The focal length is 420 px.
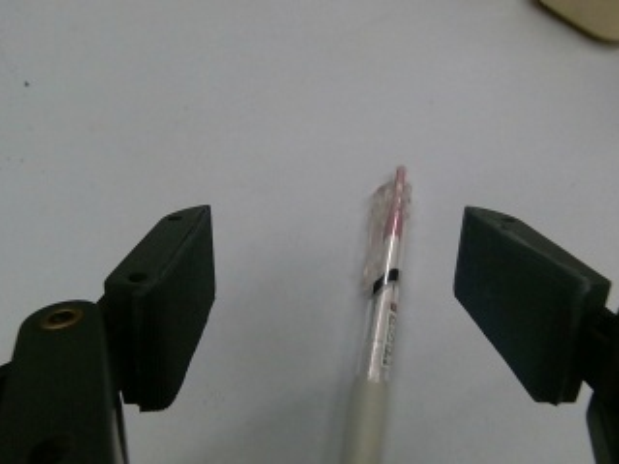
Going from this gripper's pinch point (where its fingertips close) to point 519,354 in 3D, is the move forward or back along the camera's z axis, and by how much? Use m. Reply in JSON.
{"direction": "back", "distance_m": 0.029}

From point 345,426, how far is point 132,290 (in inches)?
3.91

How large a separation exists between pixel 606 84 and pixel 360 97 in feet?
0.434

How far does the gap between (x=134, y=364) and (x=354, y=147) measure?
15.6 centimetres

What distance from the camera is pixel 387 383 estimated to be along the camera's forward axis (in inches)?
5.62

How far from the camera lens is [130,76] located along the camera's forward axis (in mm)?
236

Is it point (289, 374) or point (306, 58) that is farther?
point (306, 58)

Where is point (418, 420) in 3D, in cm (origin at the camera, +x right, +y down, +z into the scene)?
(3.7, 6.3, 14.1)

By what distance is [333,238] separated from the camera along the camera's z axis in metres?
0.178

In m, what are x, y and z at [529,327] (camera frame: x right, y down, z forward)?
(0.043, 0.019, 0.082)

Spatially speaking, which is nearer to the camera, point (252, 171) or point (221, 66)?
point (252, 171)

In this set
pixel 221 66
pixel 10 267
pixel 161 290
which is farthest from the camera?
pixel 221 66

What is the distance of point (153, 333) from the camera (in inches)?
2.80

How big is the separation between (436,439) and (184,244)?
108 mm

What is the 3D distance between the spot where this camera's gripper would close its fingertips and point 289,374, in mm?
60

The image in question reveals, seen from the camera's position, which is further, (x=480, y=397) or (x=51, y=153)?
(x=51, y=153)

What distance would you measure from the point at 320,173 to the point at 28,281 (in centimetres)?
13.2

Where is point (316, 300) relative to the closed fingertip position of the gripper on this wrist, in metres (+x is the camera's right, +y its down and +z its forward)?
(-0.008, 0.020, 0.051)

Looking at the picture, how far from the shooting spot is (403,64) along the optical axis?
0.774 ft

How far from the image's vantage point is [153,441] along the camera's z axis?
5.48 inches

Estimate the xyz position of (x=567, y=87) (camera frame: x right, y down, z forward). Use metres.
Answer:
(0.138, -0.077, 0.222)

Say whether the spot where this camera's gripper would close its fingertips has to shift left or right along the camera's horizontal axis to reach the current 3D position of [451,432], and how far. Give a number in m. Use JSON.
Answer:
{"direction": "right", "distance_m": 0.037}

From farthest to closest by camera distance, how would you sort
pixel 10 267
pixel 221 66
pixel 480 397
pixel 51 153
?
pixel 221 66, pixel 51 153, pixel 10 267, pixel 480 397

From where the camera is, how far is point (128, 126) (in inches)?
8.47

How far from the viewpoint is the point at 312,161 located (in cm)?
20.1

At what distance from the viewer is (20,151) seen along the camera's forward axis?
20.7 centimetres

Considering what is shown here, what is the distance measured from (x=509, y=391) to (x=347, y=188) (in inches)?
4.05
